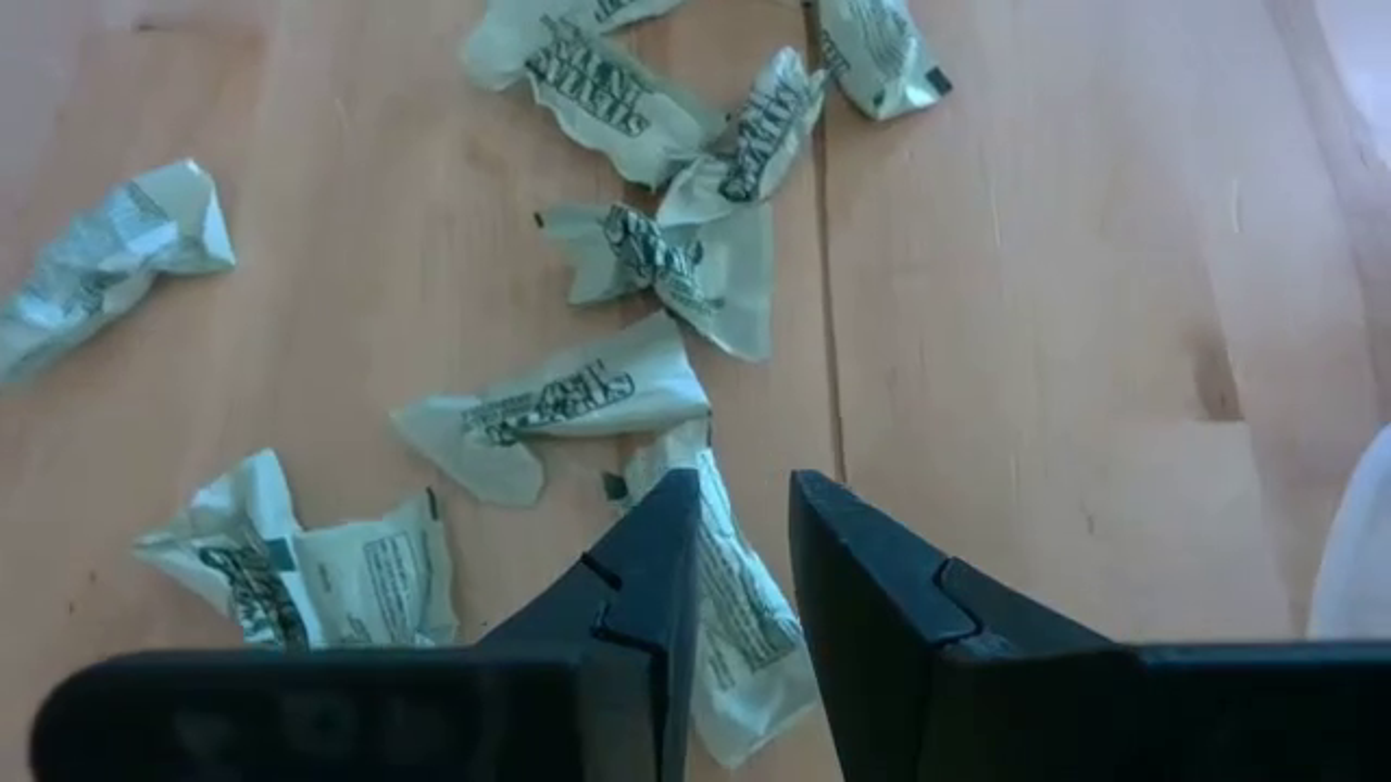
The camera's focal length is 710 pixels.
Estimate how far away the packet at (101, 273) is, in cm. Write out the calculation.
Physical size ≈ 2.0 cm
Endpoints: (73, 221), (123, 312)
Size in pixels = √((123 - 73)² + (312 - 221)²) = 104 px
Depth = focal length · physical size / size in pixels = 710 · 2.0 / 104 = 13.7 cm
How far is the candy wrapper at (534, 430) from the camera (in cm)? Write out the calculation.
Physical size ≈ 5.4 cm
Endpoints: (437, 466), (692, 372)
Size in pixels = √((692 - 437)² + (466 - 372)²) = 272 px
Depth = focal length · physical size / size in pixels = 710 · 5.4 / 272 = 14.1 cm
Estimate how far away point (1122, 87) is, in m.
0.17
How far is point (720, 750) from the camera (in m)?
0.13
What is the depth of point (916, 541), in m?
0.08
